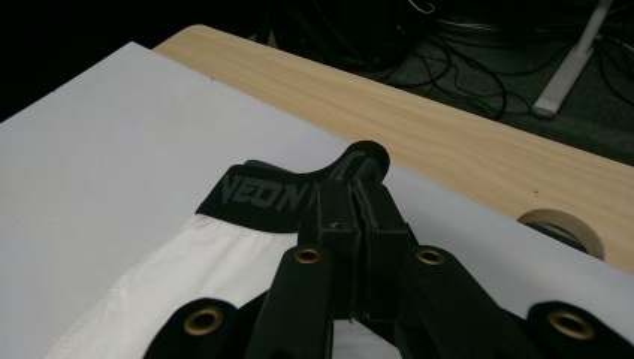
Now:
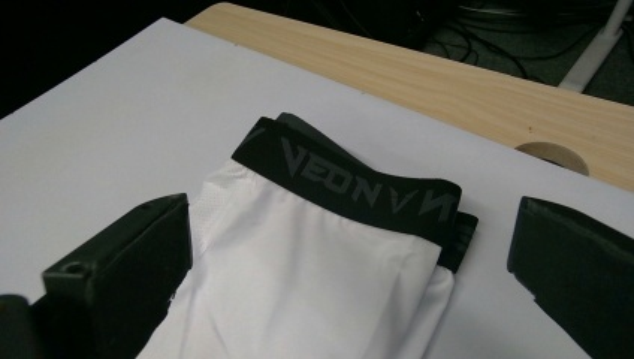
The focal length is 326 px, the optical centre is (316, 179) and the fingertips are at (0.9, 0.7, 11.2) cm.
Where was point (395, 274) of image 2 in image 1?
out of view
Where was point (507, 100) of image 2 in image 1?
[509, 157]
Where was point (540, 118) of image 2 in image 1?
[546, 180]
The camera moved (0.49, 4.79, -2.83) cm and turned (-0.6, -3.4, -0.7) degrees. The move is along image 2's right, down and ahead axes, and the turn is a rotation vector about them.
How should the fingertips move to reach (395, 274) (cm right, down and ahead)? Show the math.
In image 1: out of view, so can't triangulate
Depth: about 17.7 cm
Right of the camera = (x - centre x) * depth / focal length = (395 - 316) * 17.7 / 326 = 4.3 cm
Down from the camera = (y - centre y) * depth / focal length = (274 - 179) * 17.7 / 326 = 5.2 cm
Offset = (right, down, depth) - fingertips = (4.3, 5.2, 17.7) - (0.9, 0.7, 11.2) = (3.4, 4.5, 6.5) cm
If I closed now, would that point be between the fingertips? no
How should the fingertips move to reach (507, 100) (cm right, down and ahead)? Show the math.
In image 1: (509, 157)
Lens distortion: small
With the camera's turn undone = (509, 157) rotated by (0.6, 3.4, 0.7) degrees = (537, 155)
Parallax in y = 155 - 100 = 55 px
Pixels from centre = 155 - 179 = -24 px
Depth = (focal length * move down - pixels from centre * move ahead) / parallax = (326 * 4.79 - (-24) * (-2.83)) / 55 = (1561.54 - 67.92) / 55 = 1493.62 / 55 = 27.2 cm
Right of the camera = (x - centre x) * depth / focal length = (507 - 316) * 27.2 / 326 = 15.9 cm
Down from the camera = (y - centre y) * depth / focal length = (100 - 179) * 27.2 / 326 = -6.6 cm
Offset = (right, down, depth) - fingertips = (15.9, -6.6, 27.2) - (0.9, 0.7, 11.2) = (15.0, -7.3, 16.0) cm
If I closed now, would that point be between the fingertips? no
